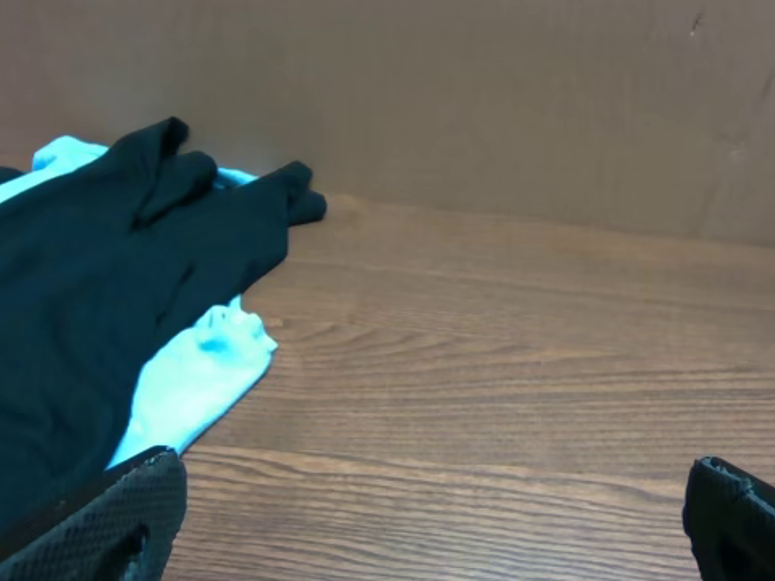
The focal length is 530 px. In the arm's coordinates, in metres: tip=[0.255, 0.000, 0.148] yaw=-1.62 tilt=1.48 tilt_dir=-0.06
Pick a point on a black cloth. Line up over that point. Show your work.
Black cloth: pixel (67, 283)
Spot straight below the gripper: below the image
Error right in the image ≈ -0.227 m
Error up in the image ≈ 0.226 m
Image right, in the arm's axes = (cos(yaw), sin(yaw)) = (cos(-1.62), sin(-1.62)) = (-0.049, -0.999)
Image up, in the arm's axes = (-sin(yaw), cos(yaw)) = (0.999, -0.049)
Move = error right * image right + error up * image up = -0.227 * (-0.049, -0.999) + 0.226 * (0.999, -0.049) = (0.237, 0.216) m
Goal = tip + move = (0.255, 0.000) + (0.237, 0.216) = (0.492, 0.216) m
Length of the move = sqrt(0.237^2 + 0.216^2) = 0.321 m
Lined up to begin with (within 0.02 m)? 0.321 >= 0.02, so no
